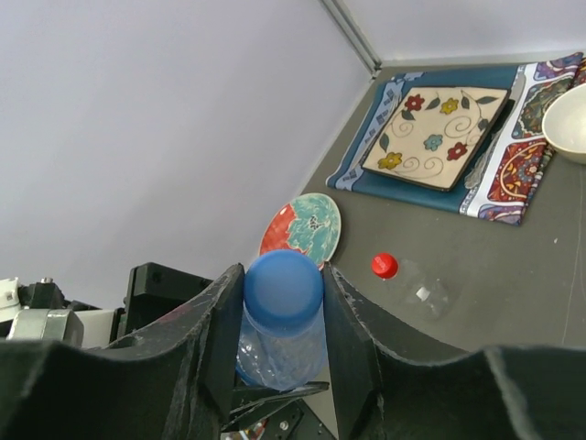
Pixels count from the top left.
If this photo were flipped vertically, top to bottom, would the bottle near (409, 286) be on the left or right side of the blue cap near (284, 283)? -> Right
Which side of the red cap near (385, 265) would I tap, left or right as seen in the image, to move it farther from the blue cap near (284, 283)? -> Left
